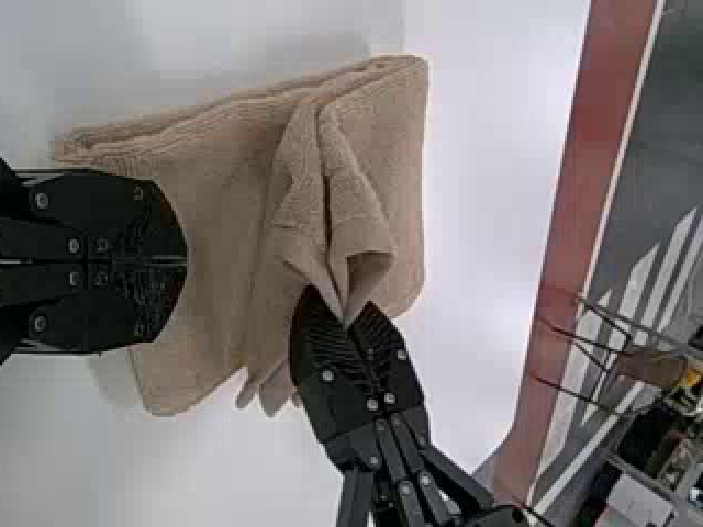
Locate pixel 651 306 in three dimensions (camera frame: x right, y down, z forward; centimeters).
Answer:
(332.0, 47.4, 527.3)

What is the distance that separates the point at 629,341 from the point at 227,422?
3852mm

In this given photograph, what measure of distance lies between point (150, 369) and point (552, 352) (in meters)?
3.780

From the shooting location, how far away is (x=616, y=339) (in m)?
4.371

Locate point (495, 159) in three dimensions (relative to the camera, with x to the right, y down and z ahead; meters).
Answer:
(0.133, -0.097, 0.442)

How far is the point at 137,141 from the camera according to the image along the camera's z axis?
0.208 m

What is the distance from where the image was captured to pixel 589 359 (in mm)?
4270

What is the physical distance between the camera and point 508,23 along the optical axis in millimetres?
377

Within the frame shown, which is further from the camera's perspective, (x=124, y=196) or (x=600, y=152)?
(x=600, y=152)

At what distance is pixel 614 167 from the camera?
9.909ft

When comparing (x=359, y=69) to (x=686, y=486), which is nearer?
(x=359, y=69)

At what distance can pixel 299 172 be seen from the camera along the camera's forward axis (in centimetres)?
22.3

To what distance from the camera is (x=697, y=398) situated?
24.171ft

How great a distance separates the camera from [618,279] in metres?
4.027

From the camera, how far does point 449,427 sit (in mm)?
627

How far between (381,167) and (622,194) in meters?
3.561

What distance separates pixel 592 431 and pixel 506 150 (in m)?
6.451

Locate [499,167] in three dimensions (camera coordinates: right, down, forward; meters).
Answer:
(0.141, -0.091, 0.455)

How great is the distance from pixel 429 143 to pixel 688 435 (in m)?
9.639

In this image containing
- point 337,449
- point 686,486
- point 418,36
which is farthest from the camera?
point 686,486

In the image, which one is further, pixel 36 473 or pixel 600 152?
pixel 600 152

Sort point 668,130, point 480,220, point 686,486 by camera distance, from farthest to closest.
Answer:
point 686,486 > point 668,130 > point 480,220

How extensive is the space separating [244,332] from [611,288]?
434.1 cm
